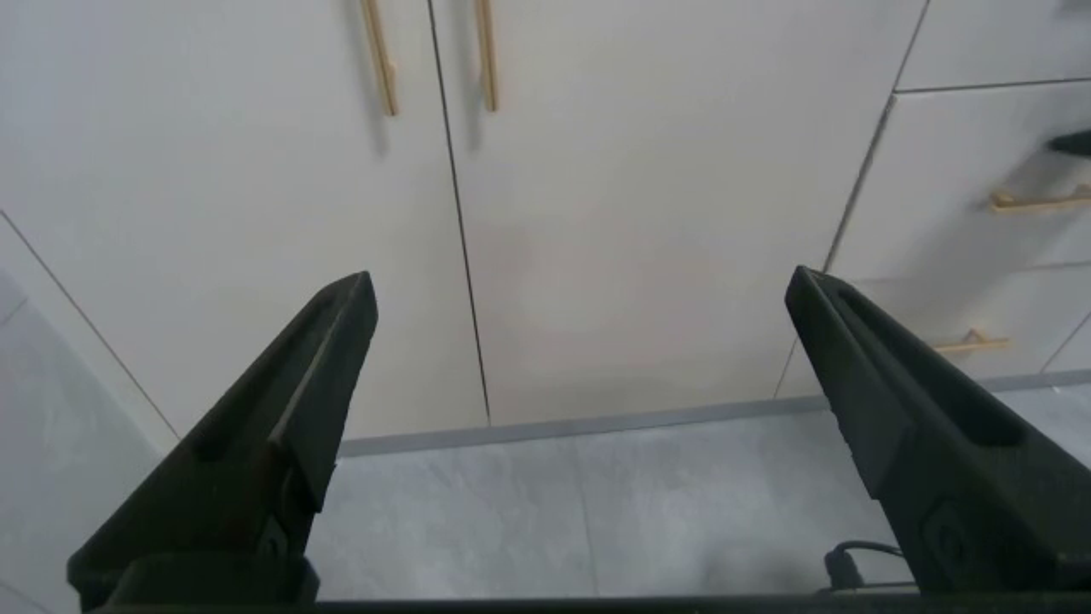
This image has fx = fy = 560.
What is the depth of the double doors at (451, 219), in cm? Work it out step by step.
Physical size ~ 77.3 cm
Opposite edges: (11, 219), (839, 219)
Size in pixels = 839 - 11 = 828 px
Depth = focal length * physical size / size in pixels = 560 * 77.3 / 828 = 52.3 cm
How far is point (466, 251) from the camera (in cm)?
55.5
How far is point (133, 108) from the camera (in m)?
0.418
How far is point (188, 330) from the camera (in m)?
0.565
